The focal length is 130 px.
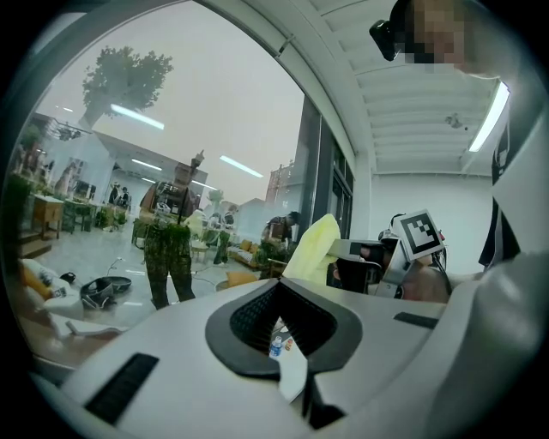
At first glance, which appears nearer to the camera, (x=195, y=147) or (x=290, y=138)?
(x=195, y=147)

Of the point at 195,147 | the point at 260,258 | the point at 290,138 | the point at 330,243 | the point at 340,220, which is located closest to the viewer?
the point at 330,243

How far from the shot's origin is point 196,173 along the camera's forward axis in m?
0.563

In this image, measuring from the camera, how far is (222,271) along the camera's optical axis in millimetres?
618

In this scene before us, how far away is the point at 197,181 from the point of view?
0.570 metres

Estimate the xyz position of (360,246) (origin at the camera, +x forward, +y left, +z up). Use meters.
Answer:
(0.171, -0.126, -0.045)

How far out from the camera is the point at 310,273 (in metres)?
0.193

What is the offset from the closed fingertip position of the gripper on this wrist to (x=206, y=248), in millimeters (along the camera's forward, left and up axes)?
(475, 351, -105)

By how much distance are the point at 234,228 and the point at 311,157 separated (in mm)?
940

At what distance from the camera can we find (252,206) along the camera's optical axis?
31.48 inches

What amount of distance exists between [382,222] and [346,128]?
6.040ft

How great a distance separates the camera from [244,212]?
2.483 feet

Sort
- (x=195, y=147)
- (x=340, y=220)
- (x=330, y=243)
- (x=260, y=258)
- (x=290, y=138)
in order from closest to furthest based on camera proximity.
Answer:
(x=330, y=243)
(x=195, y=147)
(x=260, y=258)
(x=290, y=138)
(x=340, y=220)

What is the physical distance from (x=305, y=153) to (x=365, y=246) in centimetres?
124.2

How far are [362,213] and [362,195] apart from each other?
10.14 inches

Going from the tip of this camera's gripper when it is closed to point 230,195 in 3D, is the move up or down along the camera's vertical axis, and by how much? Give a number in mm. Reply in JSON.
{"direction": "up", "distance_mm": 168}

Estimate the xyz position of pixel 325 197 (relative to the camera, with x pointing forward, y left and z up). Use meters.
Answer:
(0.968, -0.387, 0.146)

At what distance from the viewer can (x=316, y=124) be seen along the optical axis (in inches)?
45.78

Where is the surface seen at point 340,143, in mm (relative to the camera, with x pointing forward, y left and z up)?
(1123, -653, 732)

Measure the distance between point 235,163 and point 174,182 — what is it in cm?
35.1

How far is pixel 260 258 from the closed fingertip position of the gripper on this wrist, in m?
0.730

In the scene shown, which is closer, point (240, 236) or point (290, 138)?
point (240, 236)

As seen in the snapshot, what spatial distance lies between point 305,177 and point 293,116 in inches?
24.60

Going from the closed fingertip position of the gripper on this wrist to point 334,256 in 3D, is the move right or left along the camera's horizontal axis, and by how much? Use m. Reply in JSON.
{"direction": "right", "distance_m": 0.090}

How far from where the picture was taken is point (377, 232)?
6.840 ft

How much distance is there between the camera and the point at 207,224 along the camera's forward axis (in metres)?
0.599

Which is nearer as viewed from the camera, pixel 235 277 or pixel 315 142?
pixel 235 277
